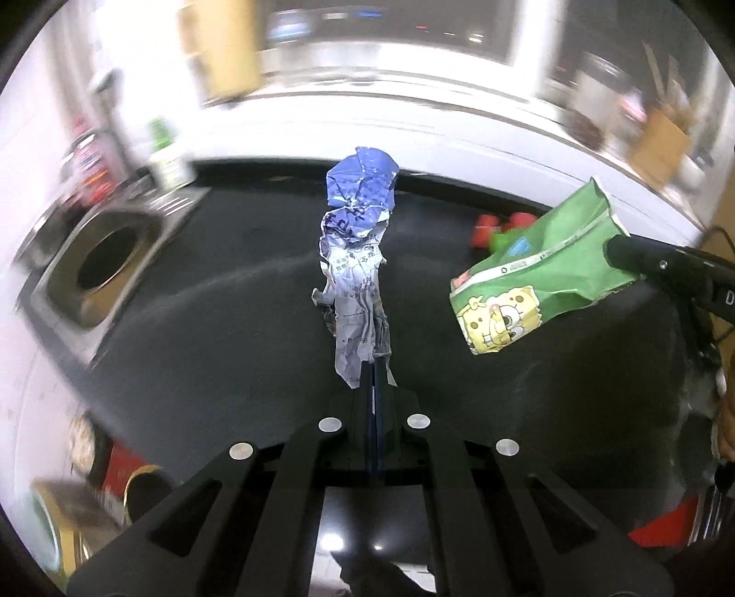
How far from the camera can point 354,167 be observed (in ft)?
0.42

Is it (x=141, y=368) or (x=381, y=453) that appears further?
(x=141, y=368)

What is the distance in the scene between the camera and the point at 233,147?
1.500ft

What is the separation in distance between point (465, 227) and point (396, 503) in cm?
38.9

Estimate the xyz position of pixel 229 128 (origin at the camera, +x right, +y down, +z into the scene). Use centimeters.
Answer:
(-26.6, -32.3, 42.1)

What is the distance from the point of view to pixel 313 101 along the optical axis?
0.36m

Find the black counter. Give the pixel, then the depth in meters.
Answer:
(230, 349), 0.298 meters

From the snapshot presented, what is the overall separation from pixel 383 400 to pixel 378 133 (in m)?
0.42

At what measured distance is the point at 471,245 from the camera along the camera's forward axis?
0.40 m

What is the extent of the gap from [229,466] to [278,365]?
24.3 centimetres

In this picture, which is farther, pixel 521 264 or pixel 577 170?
pixel 577 170

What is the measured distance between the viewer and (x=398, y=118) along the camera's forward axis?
36.5cm

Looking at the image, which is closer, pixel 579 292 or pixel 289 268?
pixel 579 292

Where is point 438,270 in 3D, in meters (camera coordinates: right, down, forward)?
(0.093, -0.037, 0.368)

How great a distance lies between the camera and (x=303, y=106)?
0.37 m

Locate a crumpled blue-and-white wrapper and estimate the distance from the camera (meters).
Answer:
[356,257], 0.128 meters

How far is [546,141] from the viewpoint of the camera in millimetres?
318

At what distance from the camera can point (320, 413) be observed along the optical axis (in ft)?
0.86

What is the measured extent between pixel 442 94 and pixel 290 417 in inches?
19.21

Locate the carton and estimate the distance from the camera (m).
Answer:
(537, 271), 0.147 m
